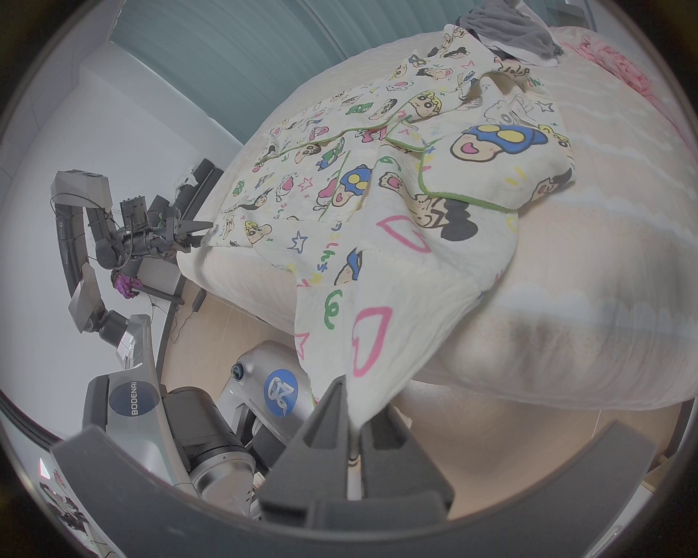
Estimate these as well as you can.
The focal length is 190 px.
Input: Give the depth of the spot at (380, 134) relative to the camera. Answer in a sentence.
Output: In this image, the depth of the spot at (380, 134) is roughly 17.7 cm.
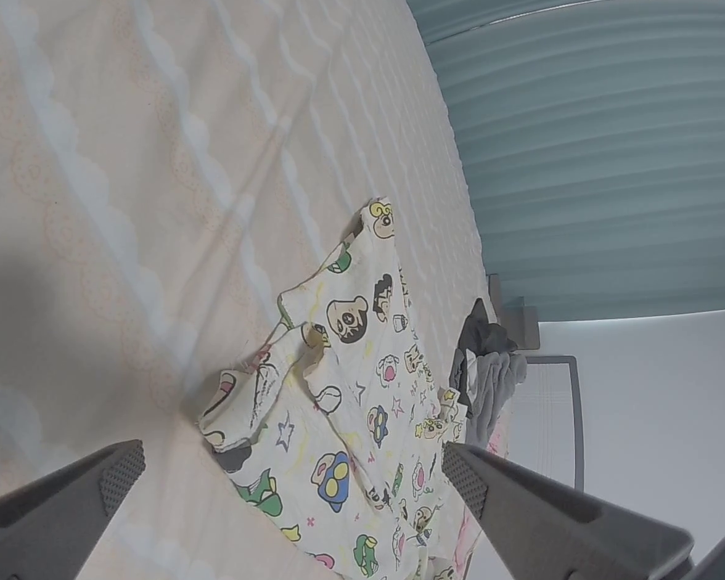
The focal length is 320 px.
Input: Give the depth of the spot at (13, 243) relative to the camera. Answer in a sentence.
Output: In this image, the depth of the spot at (13, 243) is roughly 7.2 cm.
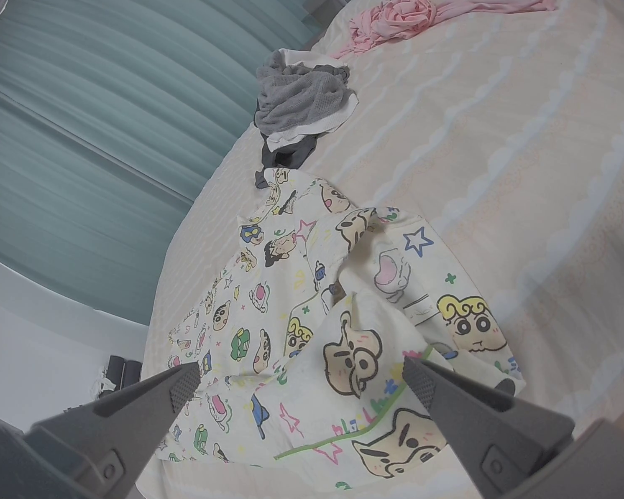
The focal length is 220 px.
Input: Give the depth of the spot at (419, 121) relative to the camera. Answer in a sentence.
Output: In this image, the depth of the spot at (419, 121) is roughly 22.0 cm.
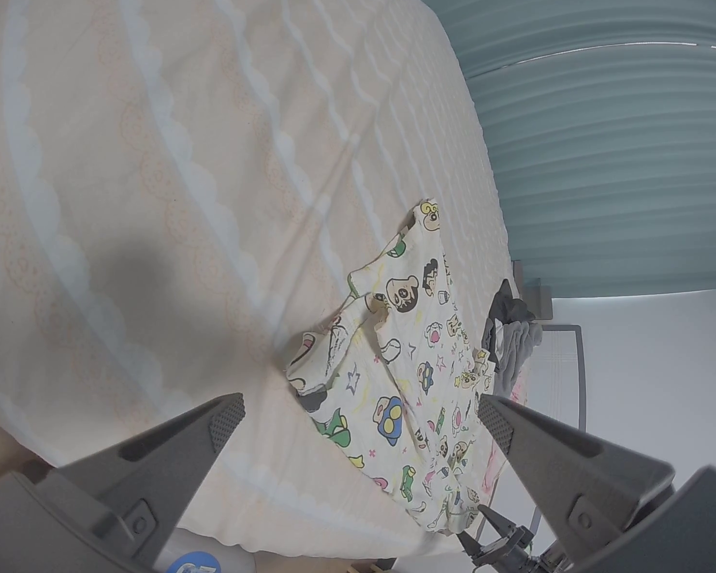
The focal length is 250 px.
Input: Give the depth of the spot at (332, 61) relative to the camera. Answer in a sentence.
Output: In this image, the depth of the spot at (332, 61) is roughly 20.6 cm.
